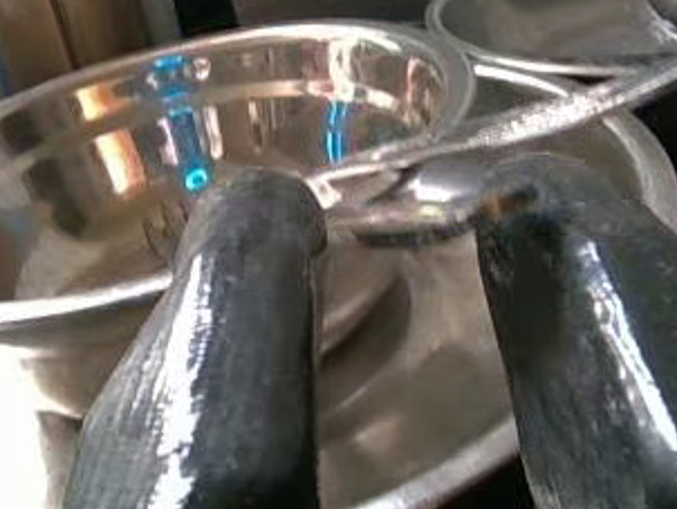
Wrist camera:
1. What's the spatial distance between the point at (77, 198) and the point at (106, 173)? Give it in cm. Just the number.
1.0
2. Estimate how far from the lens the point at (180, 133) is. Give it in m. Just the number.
0.227
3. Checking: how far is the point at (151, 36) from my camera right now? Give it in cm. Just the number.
38.2
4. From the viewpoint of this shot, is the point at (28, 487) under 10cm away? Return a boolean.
false
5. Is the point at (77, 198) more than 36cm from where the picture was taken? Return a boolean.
false
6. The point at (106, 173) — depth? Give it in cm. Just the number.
22.5
